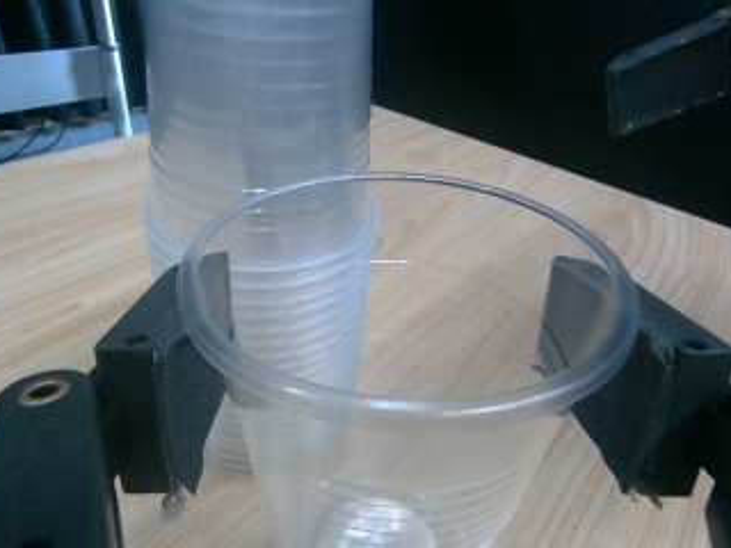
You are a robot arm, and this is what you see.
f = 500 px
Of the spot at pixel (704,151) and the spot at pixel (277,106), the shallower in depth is the spot at pixel (277,106).
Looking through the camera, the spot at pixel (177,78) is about 111 millimeters away.
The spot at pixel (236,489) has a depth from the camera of 171 millimeters.
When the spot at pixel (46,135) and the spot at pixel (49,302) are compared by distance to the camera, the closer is the spot at pixel (49,302).
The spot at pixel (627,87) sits 167 millimeters from the camera.
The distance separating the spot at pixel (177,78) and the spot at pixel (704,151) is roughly 1085 millimeters.
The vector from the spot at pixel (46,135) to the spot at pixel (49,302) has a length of 1972 millimeters.
